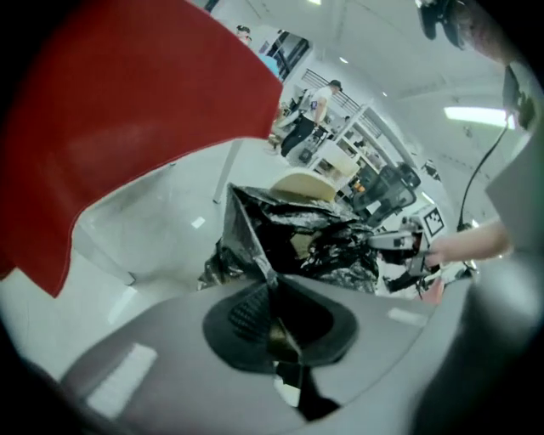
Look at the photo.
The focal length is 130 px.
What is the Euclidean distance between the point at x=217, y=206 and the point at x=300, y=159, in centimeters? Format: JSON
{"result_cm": 295.2}
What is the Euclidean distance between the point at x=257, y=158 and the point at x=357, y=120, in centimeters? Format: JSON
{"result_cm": 225.7}
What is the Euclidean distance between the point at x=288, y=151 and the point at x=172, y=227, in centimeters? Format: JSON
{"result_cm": 211.7}
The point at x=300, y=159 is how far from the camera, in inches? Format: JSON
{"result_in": 126.4}
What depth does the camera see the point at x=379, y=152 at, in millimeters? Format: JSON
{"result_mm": 2400}
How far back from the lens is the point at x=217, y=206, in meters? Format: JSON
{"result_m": 0.868}
